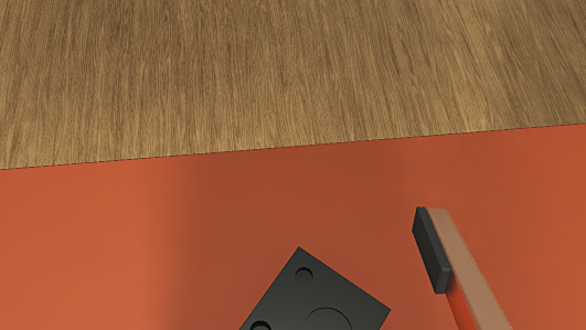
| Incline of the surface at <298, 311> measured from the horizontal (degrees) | 0 |
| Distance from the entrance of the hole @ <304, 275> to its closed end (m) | 0.007 |
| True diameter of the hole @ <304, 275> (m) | 0.013 |
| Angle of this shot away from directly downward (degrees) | 27 |
